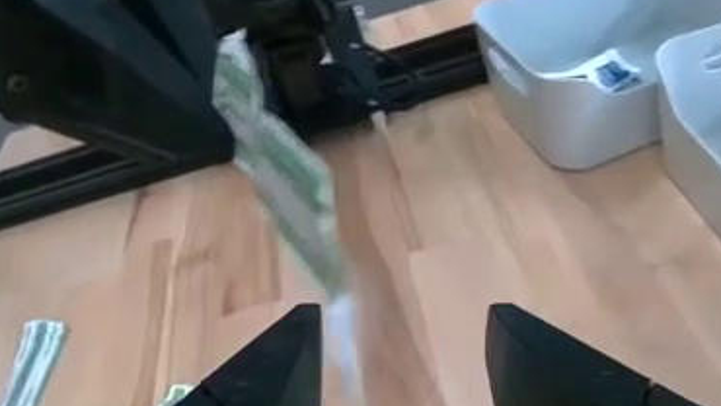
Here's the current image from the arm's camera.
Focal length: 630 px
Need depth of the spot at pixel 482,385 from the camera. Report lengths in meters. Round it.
About 0.34 m.
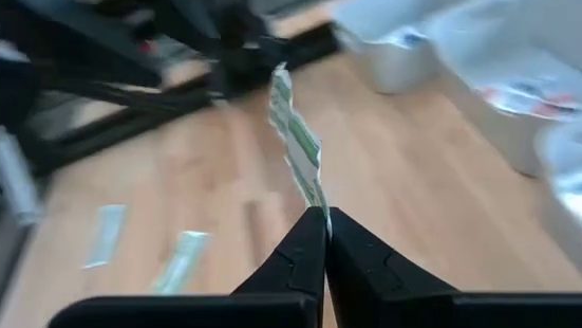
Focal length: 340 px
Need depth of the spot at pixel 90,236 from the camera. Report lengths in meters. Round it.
About 0.45 m.
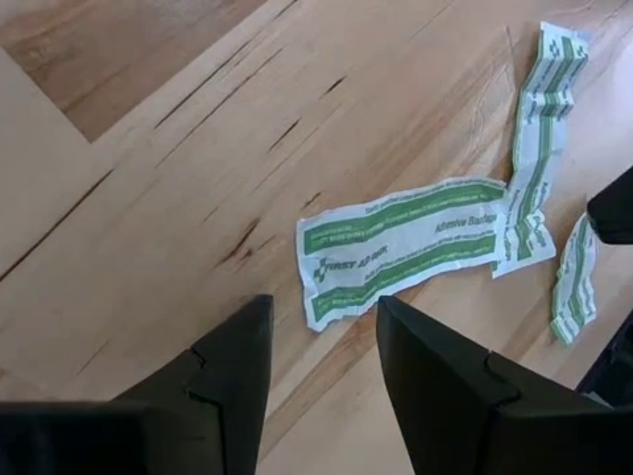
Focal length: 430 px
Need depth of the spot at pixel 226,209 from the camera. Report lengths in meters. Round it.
About 0.09 m.
